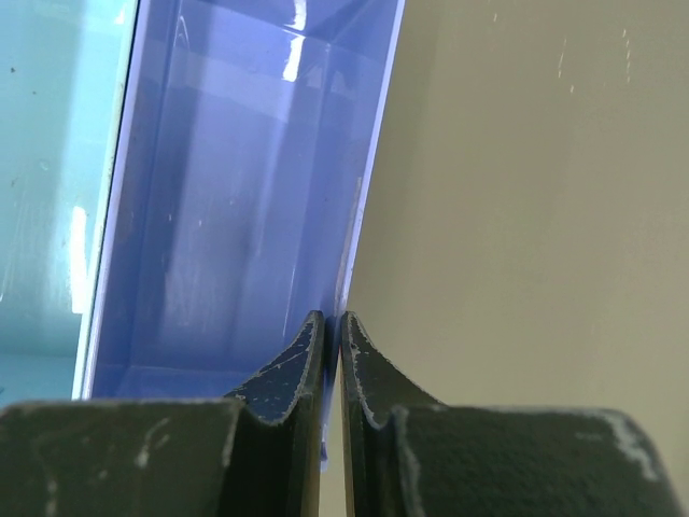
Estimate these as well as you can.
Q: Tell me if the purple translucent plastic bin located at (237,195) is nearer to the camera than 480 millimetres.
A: Yes
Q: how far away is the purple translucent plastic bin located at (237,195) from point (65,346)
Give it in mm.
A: It's about 103 millimetres.
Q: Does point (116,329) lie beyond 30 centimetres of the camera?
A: No
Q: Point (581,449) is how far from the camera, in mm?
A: Around 32 millimetres.
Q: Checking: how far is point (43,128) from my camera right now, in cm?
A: Roughly 17.7 centimetres.
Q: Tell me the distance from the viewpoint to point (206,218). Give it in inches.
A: Around 7.5 inches.
